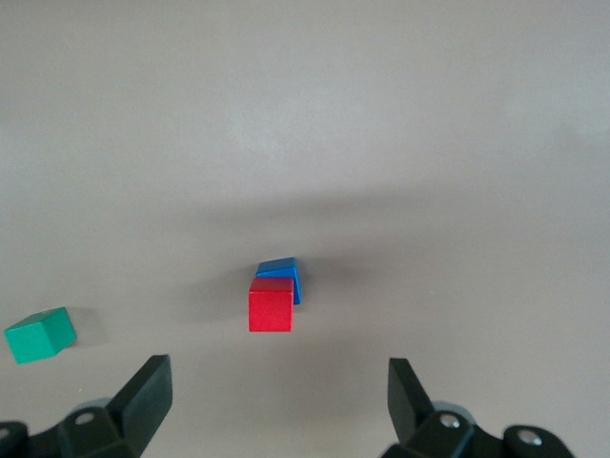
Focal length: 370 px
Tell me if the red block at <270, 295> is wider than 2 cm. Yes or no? yes
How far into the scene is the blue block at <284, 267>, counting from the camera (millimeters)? 459 mm
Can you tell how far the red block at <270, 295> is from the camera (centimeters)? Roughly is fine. 41 cm
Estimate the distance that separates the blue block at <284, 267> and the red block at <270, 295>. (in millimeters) 60 mm
